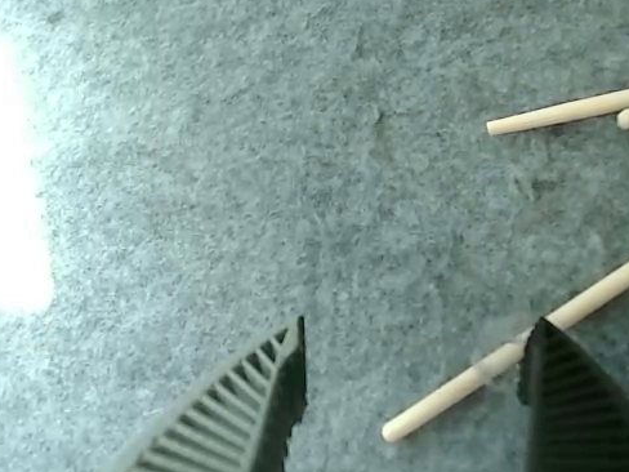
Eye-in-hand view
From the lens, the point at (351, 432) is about 172 mm away.
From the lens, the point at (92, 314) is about 224 mm away.
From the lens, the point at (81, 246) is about 237 mm away.
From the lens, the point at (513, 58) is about 191 mm away.
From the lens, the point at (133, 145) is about 244 mm away.
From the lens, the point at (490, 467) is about 154 mm away.
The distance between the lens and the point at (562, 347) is 112 mm.
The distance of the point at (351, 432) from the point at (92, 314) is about 111 mm.
